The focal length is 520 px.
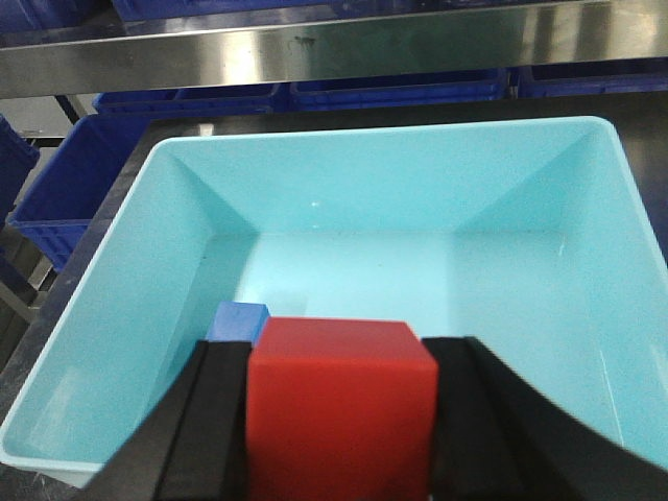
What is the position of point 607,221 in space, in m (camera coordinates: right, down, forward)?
(0.163, -0.006, 0.311)

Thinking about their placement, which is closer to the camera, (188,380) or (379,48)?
(188,380)

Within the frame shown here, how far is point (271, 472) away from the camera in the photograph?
9.1 centimetres

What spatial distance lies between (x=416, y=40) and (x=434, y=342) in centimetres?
41.9

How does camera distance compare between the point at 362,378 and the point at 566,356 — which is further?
the point at 566,356

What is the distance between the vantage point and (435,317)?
0.359m

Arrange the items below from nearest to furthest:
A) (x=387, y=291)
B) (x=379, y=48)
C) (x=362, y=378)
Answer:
(x=362, y=378) → (x=387, y=291) → (x=379, y=48)

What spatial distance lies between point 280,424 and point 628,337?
0.260m

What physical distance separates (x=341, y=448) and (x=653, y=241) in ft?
0.761

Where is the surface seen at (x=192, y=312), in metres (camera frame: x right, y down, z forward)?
(-0.110, 0.062, 0.397)

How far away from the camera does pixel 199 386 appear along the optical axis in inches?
3.53

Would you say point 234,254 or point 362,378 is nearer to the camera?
point 362,378

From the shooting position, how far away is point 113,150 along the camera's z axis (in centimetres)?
111.4

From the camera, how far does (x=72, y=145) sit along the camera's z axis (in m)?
1.058

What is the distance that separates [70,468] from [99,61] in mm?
436

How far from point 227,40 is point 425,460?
1.582 ft

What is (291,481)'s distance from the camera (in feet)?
0.303

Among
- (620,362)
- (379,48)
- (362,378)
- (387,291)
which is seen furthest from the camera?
(379,48)

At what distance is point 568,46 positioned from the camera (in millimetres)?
458

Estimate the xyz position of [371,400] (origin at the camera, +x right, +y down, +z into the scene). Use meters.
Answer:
(0.006, 0.029, 0.088)

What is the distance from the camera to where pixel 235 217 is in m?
0.430

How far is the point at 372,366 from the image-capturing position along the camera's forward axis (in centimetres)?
8.7

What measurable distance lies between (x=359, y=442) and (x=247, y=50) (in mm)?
475
